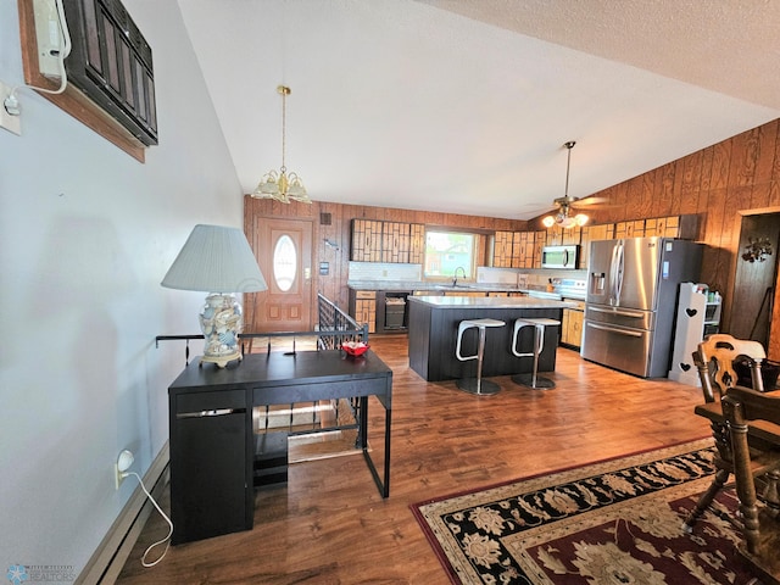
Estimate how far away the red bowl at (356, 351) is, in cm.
193.0
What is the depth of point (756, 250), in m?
4.00
